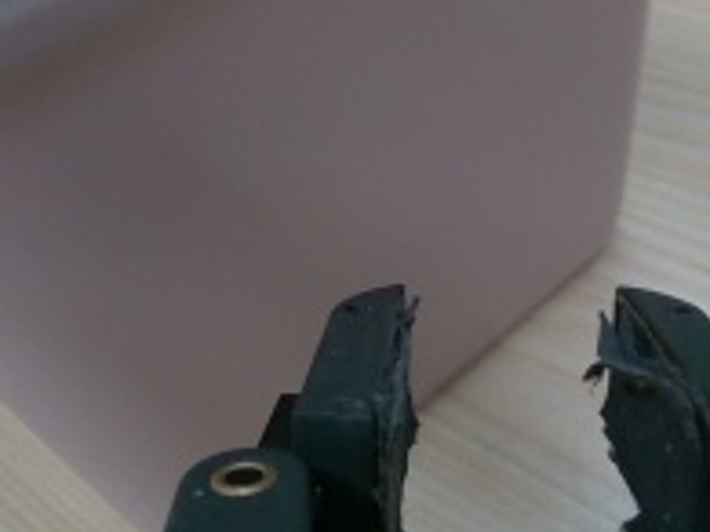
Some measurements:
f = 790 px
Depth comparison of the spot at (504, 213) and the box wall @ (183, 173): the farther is the spot at (504, 213).
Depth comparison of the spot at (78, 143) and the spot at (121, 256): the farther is the spot at (121, 256).
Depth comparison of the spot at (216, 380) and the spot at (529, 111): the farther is the spot at (529, 111).
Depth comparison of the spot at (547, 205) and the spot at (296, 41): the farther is the spot at (547, 205).
